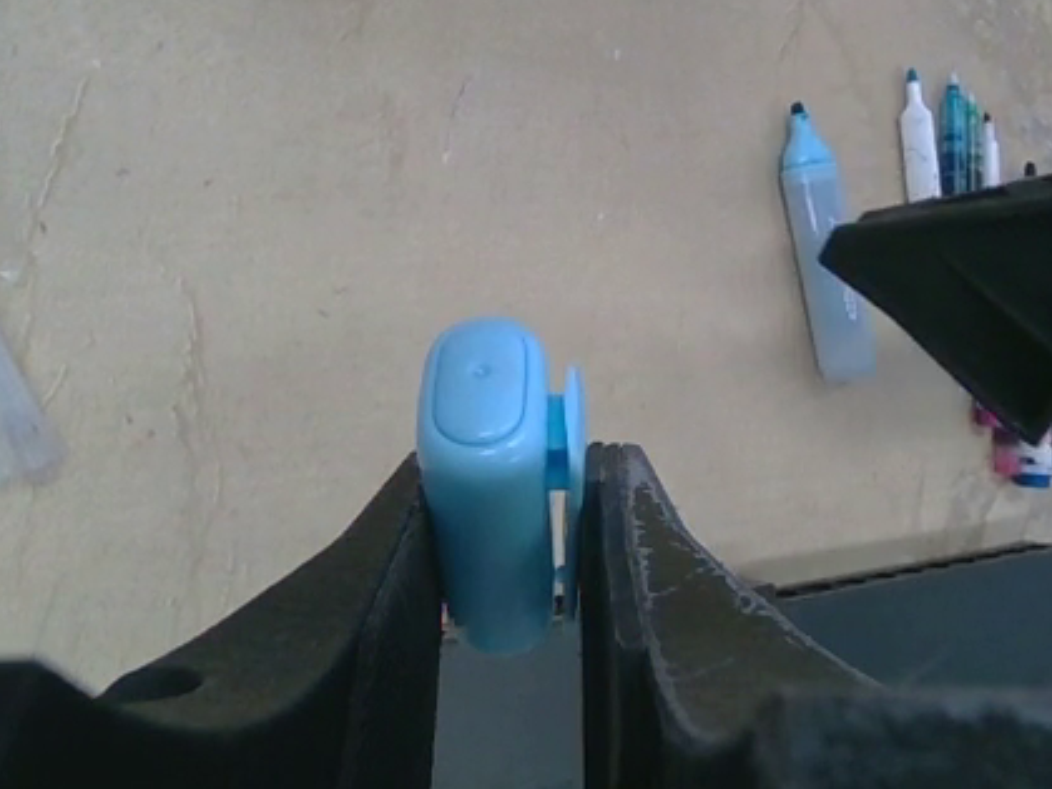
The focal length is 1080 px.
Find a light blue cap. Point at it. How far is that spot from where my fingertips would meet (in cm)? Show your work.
Where the fingertips would meet: pixel (533, 458), depth ~ 14.8 cm
Light blue cap: pixel (505, 433), depth ~ 11.4 cm
Ahead = object depth - fingertip depth = 11.4 - 14.8 = -3.4 cm
Right of the fingertips ~ -0.1 cm
Down from the fingertips ~ -0.8 cm
Total distance = sqrt(ahead**2 + right**2 + down**2) = sqrt((-3.4)**2 + (-0.1)**2 + (-0.8)**2) = 3.5 cm
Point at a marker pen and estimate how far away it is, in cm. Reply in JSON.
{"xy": [917, 126], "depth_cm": 43.2}
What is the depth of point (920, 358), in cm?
42.9
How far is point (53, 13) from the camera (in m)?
0.275
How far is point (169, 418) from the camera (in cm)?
27.8
